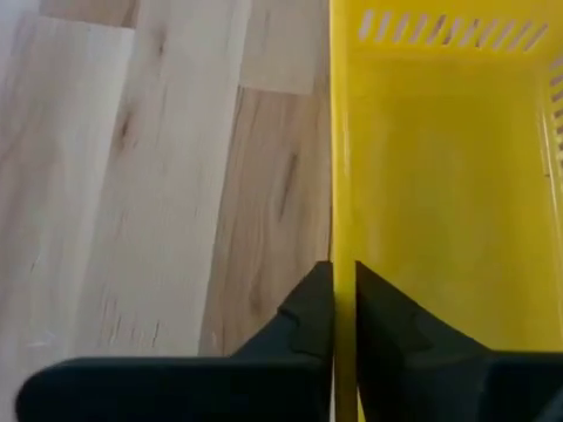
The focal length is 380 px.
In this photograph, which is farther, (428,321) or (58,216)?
(58,216)

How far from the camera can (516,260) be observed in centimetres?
14.8

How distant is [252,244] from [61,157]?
0.08 metres

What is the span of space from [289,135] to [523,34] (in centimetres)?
10.8

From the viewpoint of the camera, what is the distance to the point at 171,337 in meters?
0.14

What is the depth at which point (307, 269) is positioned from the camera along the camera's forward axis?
14.5 cm

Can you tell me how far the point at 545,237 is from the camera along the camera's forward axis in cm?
15.1

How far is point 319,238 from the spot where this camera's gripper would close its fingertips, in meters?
0.04

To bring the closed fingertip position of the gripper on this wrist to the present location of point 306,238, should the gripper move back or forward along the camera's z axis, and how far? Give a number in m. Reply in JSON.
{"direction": "forward", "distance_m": 0.039}

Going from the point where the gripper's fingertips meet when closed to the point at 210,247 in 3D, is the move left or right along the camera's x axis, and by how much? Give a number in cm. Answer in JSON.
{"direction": "left", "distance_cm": 4.4}

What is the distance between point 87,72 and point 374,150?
4.71 inches

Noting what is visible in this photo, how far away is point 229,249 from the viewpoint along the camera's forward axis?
14.6 centimetres

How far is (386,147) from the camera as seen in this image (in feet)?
0.51

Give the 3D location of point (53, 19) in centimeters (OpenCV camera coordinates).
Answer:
(-9.3, -7.8, 16.1)

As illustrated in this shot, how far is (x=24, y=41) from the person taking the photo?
0.521 ft

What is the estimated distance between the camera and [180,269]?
0.473ft

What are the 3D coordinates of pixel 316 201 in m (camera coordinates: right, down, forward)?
(0.014, -0.004, 0.150)

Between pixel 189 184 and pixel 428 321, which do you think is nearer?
pixel 428 321

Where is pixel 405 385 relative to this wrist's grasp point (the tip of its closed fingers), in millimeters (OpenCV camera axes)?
(2, 8, -50)

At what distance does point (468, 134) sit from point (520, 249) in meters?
0.05

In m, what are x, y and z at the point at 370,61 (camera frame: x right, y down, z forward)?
(0.038, -0.064, 0.160)

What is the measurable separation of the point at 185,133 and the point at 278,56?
1.98 inches

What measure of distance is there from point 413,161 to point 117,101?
12.1cm

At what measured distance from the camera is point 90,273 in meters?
0.14

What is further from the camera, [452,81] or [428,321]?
[452,81]
